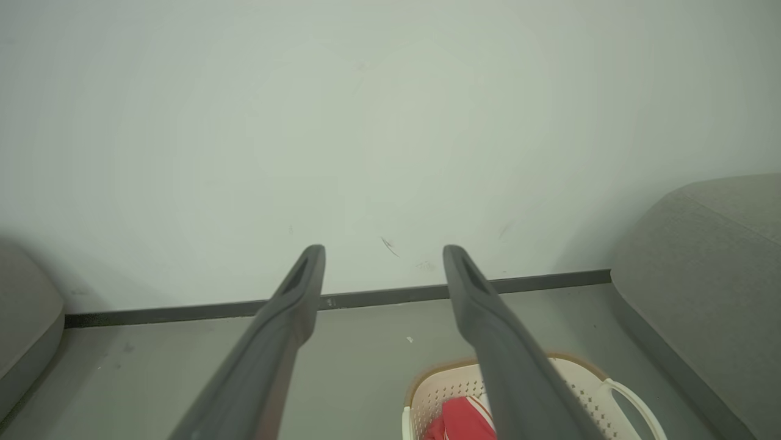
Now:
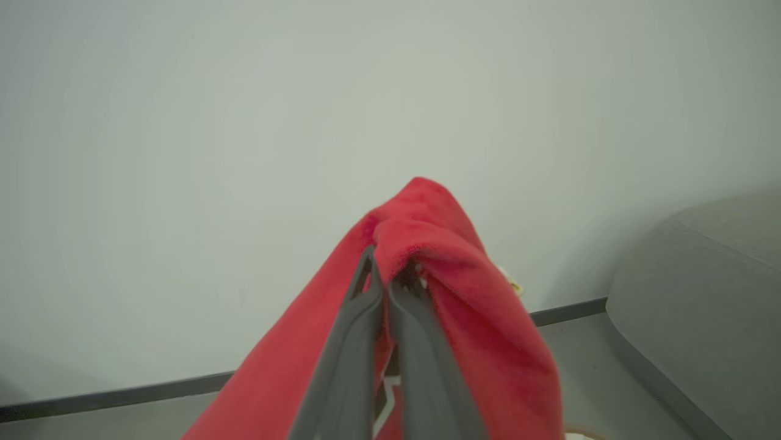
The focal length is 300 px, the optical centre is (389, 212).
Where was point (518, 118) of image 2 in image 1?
[540, 92]
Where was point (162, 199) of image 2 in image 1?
[235, 145]
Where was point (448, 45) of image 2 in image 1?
[482, 23]
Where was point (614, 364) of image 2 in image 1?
[612, 326]
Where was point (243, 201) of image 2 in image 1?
[298, 151]
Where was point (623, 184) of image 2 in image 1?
[637, 160]
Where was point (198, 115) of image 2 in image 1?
[269, 75]
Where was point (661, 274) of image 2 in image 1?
[658, 239]
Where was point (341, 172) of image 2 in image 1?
[381, 131]
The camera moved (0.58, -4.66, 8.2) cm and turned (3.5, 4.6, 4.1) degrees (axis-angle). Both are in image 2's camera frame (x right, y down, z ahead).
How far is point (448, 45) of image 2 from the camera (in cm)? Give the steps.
Match in image 1: (482, 23)
Lens distortion: small
Corrected for the turn = (482, 23) rotated by (-3.5, -4.6, -4.1) degrees = (441, 46)
Parallax in x = 441 − 448 = -7 px, too small to triangulate
Estimated depth ≈ 38.7 cm
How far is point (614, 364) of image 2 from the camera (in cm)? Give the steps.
Match in image 1: (612, 326)
Lens distortion: too large to triangulate
Estimated depth ≈ 57.0 cm
